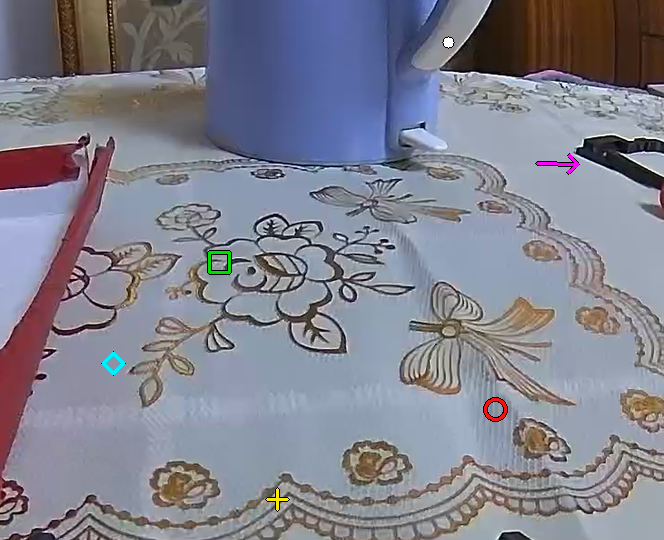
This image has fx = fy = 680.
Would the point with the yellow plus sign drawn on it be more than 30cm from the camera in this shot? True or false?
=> False
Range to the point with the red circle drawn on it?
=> 20.1cm
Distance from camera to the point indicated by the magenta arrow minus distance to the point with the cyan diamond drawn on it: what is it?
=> 20.9cm
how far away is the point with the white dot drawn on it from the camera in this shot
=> 34.2cm
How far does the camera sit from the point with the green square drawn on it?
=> 27.4cm
